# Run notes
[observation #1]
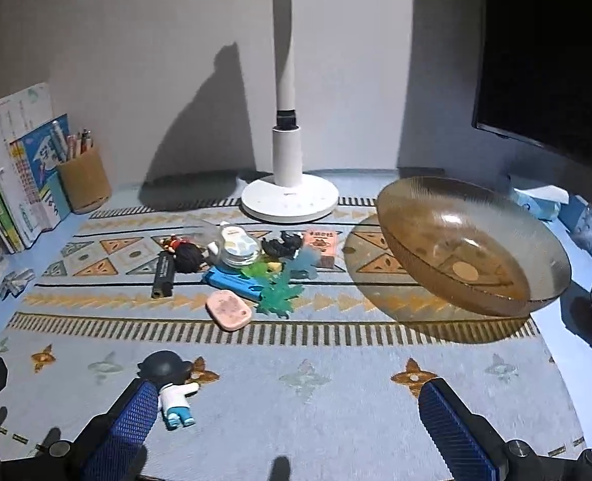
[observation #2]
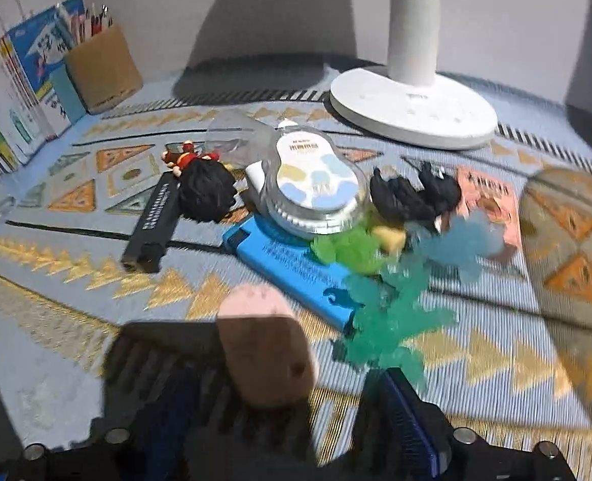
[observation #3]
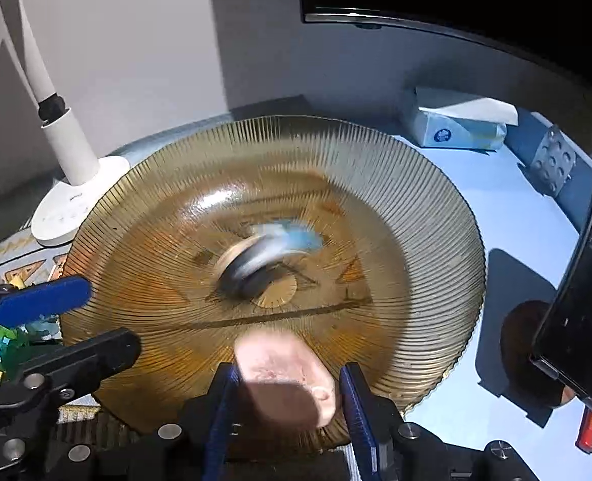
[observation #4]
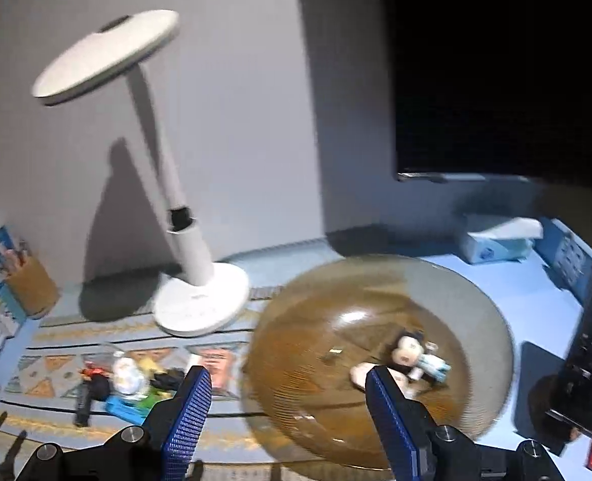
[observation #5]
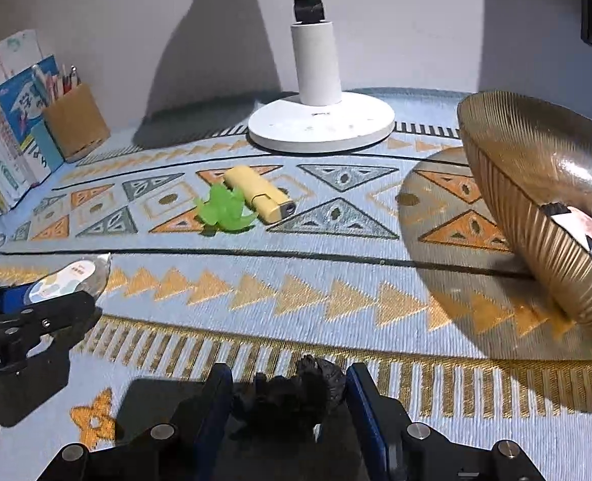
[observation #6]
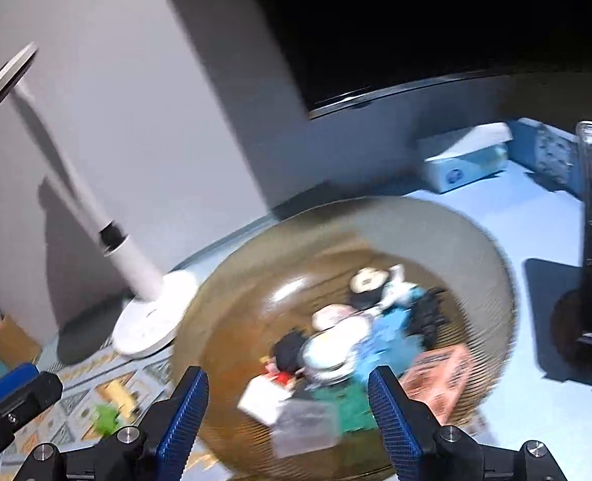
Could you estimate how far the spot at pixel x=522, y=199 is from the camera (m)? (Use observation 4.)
0.491 m

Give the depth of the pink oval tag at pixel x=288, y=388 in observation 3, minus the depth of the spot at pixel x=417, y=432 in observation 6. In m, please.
0.041 m

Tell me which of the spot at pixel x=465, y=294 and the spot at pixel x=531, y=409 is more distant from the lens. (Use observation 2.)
the spot at pixel x=465, y=294

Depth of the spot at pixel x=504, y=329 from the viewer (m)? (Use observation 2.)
0.123 m

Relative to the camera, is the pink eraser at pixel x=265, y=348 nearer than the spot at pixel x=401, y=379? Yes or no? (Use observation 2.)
no

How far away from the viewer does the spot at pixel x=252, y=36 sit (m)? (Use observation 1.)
0.449 m

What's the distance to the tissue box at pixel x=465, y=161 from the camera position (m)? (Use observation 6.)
0.384 m

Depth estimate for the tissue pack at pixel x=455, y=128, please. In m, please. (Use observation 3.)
0.345 m

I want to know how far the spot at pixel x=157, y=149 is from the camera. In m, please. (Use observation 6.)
0.401 m

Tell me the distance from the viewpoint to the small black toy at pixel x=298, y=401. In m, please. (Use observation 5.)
0.103 m

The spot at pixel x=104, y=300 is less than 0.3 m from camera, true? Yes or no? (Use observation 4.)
no

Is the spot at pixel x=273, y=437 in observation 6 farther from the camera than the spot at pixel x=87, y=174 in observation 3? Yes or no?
no

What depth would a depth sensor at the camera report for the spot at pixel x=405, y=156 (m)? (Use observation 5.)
0.267 m

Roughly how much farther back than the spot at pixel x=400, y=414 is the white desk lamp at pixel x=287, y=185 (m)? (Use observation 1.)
0.306 m

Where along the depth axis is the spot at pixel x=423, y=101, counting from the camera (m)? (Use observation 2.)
0.241 m

